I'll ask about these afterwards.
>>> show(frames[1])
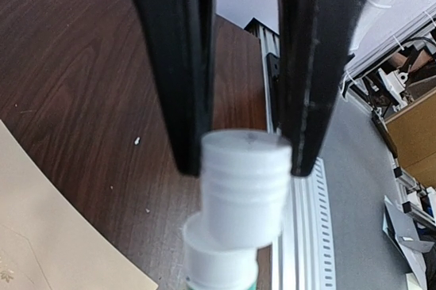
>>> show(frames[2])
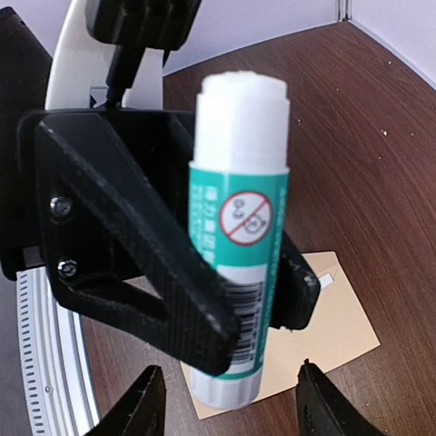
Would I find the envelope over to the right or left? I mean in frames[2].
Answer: right
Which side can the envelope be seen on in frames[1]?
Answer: left
